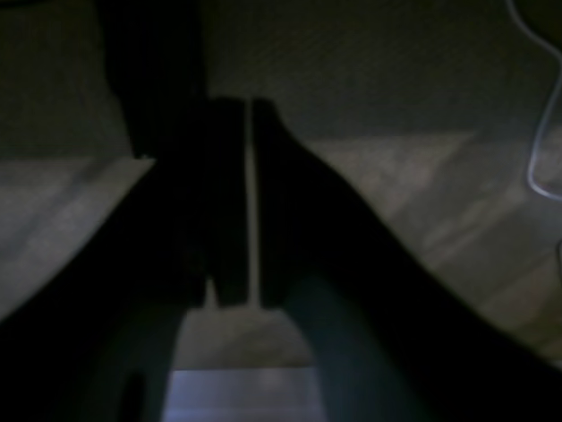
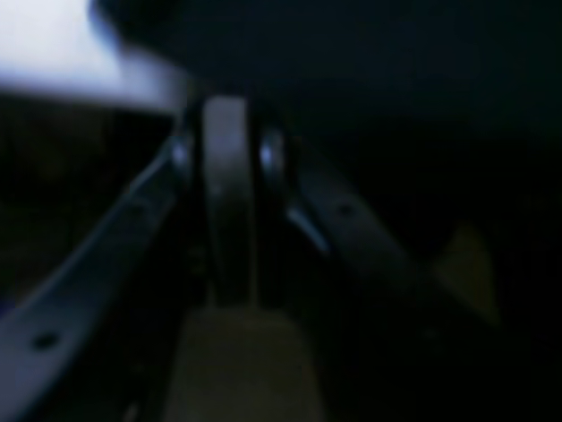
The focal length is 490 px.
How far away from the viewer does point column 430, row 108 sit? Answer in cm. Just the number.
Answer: 18.3
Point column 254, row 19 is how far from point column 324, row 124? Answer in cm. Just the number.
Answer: 4.5
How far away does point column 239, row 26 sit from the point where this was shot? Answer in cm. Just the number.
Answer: 17.1
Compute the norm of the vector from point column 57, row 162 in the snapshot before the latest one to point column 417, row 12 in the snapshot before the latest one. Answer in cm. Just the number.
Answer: 54.4
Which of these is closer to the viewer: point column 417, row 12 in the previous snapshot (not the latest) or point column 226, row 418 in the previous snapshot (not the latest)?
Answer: point column 417, row 12 in the previous snapshot (not the latest)
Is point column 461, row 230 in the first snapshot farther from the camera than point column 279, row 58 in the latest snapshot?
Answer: Yes.
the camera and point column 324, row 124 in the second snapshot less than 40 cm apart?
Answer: Yes.
